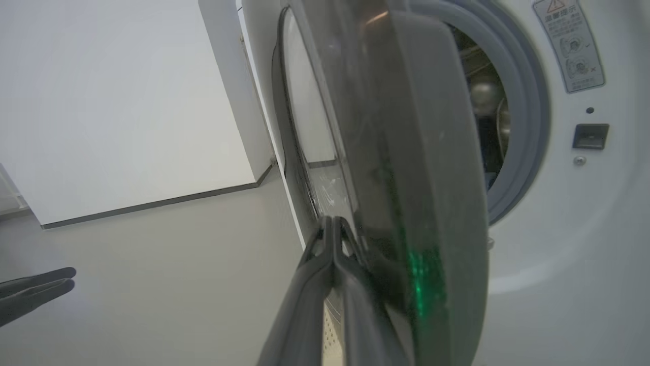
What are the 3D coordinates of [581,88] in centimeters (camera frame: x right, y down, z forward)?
(20.2, -7.5, 18.6)

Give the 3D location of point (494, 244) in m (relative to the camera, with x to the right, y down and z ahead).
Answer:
(0.200, 0.072, 0.290)

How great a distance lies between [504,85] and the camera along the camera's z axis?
22.4 centimetres

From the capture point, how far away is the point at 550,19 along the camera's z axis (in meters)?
0.182

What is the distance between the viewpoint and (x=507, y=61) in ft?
0.702

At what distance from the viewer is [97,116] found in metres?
1.398

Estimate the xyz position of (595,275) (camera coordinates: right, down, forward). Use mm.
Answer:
(246, 83, 213)

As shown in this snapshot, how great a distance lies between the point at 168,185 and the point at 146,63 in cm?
71.8

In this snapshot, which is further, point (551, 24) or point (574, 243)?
point (574, 243)

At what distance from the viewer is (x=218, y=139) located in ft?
4.950

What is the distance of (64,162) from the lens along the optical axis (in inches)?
58.26

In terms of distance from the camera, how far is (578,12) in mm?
169

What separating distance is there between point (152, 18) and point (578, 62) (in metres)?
1.746

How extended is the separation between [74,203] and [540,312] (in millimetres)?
2301

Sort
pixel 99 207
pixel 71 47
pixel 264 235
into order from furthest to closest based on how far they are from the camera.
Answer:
pixel 99 207, pixel 71 47, pixel 264 235

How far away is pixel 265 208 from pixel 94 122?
1184mm

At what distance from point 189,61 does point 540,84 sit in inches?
63.41

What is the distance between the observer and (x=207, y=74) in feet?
4.556

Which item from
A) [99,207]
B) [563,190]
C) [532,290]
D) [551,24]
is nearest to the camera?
[551,24]

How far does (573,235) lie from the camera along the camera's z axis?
226 mm

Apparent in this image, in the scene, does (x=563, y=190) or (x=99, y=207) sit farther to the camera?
(x=99, y=207)

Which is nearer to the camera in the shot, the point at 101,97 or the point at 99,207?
the point at 101,97

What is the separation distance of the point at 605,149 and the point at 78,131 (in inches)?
83.04
